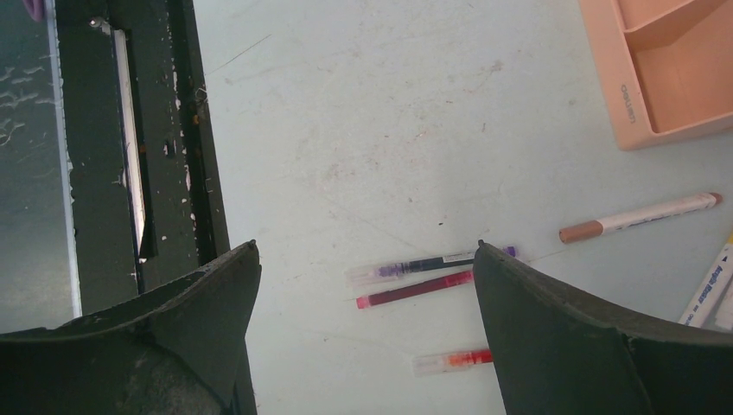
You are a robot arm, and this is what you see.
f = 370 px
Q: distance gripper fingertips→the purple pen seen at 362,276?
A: around 17.7 cm
